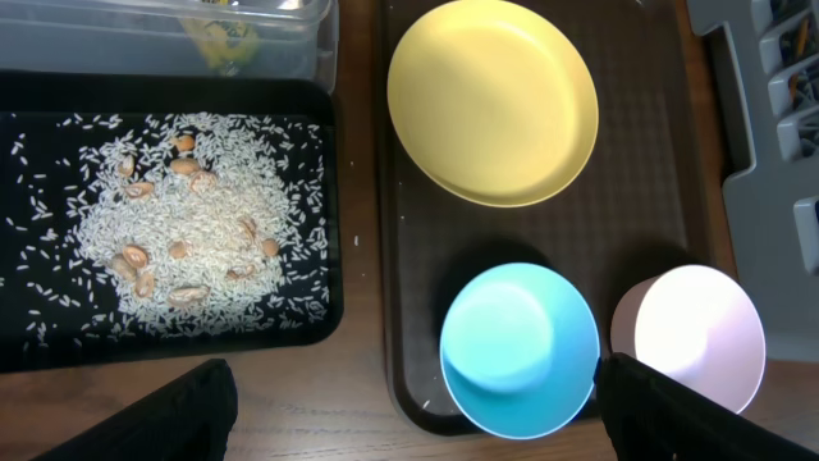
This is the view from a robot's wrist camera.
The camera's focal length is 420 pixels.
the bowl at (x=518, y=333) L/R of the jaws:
Right
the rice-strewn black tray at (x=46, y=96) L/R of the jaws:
Left
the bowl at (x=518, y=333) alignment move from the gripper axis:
3.3 inches right, 5.7 inches down
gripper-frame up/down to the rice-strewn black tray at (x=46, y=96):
1.2 inches up
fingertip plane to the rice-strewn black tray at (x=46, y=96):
8.7 inches
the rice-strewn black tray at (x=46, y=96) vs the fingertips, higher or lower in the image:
Higher
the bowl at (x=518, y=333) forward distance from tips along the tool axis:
7.4 inches
